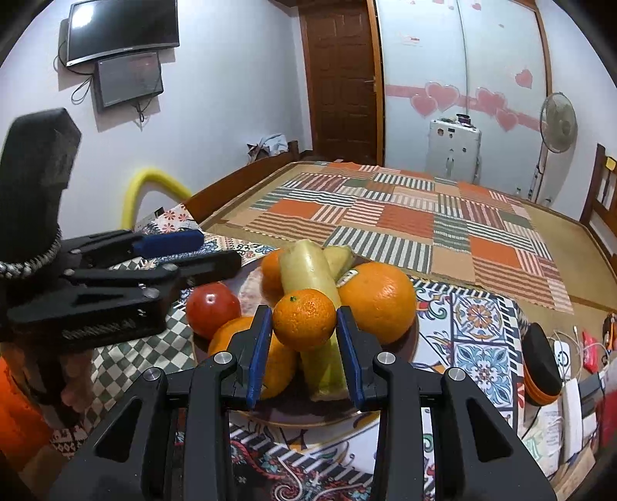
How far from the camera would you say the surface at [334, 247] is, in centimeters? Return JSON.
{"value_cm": 23.6}
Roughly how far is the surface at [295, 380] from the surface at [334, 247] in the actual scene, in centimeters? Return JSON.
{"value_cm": 13.1}
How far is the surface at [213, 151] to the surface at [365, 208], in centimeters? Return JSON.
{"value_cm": 125.2}
